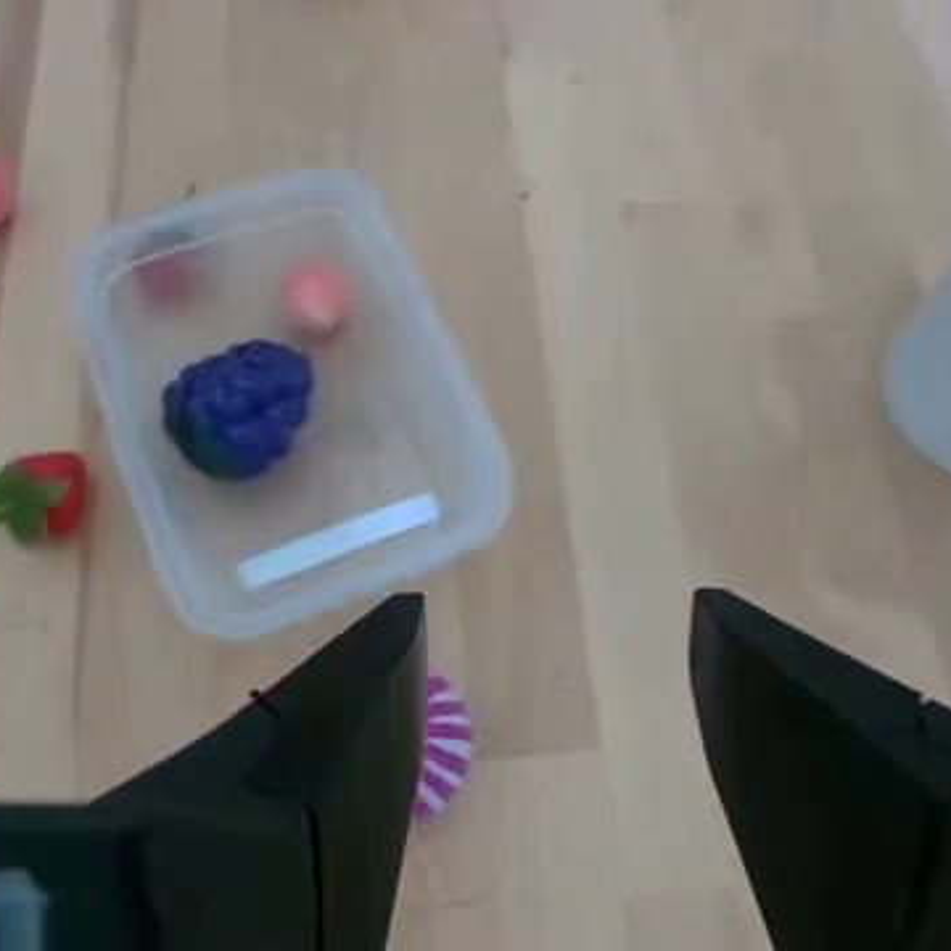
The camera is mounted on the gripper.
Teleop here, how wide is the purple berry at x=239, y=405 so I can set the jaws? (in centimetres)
5.9 cm
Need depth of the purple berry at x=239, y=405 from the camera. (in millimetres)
305 mm
